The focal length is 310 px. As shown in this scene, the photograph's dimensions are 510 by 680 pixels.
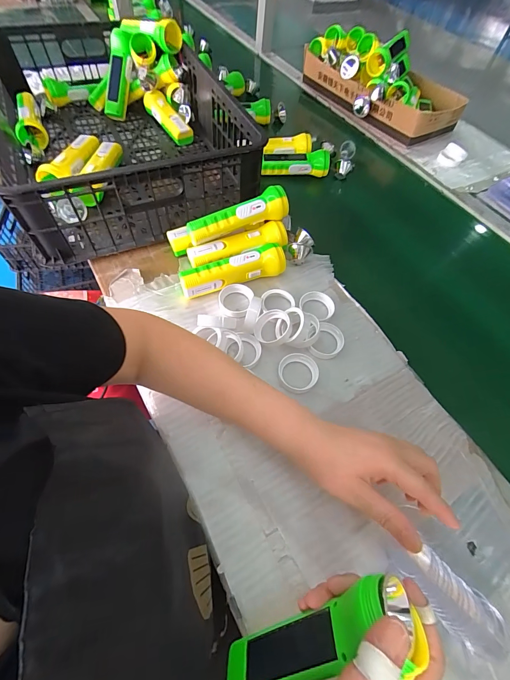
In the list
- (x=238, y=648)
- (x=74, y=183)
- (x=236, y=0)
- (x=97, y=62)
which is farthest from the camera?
(x=236, y=0)

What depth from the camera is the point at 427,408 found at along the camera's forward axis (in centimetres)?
39.8

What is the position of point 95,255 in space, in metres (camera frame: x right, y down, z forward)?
(-0.251, -0.133, 0.494)

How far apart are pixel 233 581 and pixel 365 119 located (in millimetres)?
843

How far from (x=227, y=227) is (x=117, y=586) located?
42.7 centimetres

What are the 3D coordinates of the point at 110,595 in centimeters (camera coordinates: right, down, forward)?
(-7.7, 13.6, 16.7)

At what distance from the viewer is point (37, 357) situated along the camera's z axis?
19.7cm

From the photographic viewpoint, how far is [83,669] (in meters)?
0.14

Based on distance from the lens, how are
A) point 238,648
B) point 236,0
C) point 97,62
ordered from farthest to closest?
point 236,0
point 97,62
point 238,648

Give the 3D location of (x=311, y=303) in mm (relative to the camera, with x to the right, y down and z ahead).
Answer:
(86, -56, 480)

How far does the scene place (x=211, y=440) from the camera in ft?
1.22

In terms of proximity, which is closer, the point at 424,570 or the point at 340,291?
the point at 424,570

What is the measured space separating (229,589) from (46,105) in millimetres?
848

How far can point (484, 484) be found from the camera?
355 millimetres

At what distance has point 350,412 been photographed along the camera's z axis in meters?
0.39

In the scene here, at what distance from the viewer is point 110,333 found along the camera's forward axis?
0.935 feet

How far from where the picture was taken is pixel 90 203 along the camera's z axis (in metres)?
0.53

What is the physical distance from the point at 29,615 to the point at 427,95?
0.98 metres

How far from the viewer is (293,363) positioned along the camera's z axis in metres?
0.43

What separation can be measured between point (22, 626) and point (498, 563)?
0.41m

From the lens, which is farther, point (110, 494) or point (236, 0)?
point (236, 0)

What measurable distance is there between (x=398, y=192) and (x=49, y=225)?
681 mm
